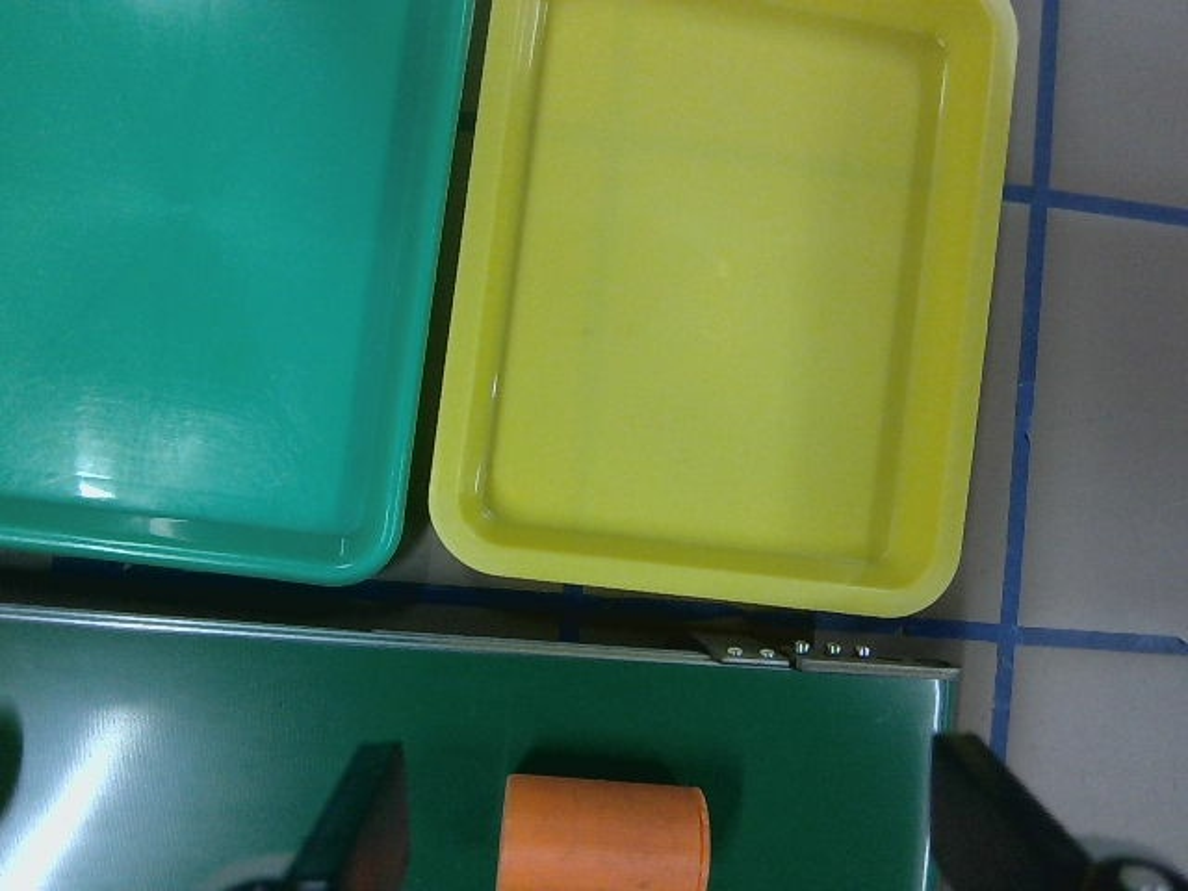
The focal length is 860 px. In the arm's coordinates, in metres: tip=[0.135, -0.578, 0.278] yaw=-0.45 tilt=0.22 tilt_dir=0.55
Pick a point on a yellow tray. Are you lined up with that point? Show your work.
Yellow tray: pixel (724, 296)
Spot straight below the gripper: (559, 602)
Gap right in the image ≈ 0.087 m
Gap up in the image ≈ 0.155 m
Image right, in the arm's axes = (cos(yaw), sin(yaw)) = (cos(-0.45), sin(-0.45)) = (0.900, -0.435)
Image up, in the arm's axes = (-sin(yaw), cos(yaw)) = (0.435, 0.900)
Move = gap right * image right + gap up * image up = 0.087 * (0.900, -0.435) + 0.155 * (0.435, 0.900) = (0.146, 0.102) m
Target = tip + move = (0.135, -0.578) + (0.146, 0.102) = (0.281, -0.476) m
Distance to move = sqrt(0.146^2 + 0.102^2) = 0.178 m
Lined up (within 0.02 m)? 0.178 >= 0.02, so no
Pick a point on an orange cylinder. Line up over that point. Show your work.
Orange cylinder: pixel (576, 834)
Spot straight below the gripper: (559, 602)
Gap right in the image ≈ -0.001 m
Gap up in the image ≈ -0.084 m
Image right, in the arm's axes = (cos(yaw), sin(yaw)) = (cos(-0.45), sin(-0.45)) = (0.900, -0.435)
Image up, in the arm's axes = (-sin(yaw), cos(yaw)) = (0.435, 0.900)
Move = gap right * image right + gap up * image up = -0.001 * (0.900, -0.435) + (-0.084) * (0.435, 0.900) = (-0.037, -0.075) m
Target = tip + move = (0.135, -0.578) + (-0.037, -0.075) = (0.098, -0.653) m
Distance to move = sqrt((-0.037)^2 + (-0.075)^2) = 0.084 m
Already lined up (within 0.02 m)? 0.084 >= 0.02, so no
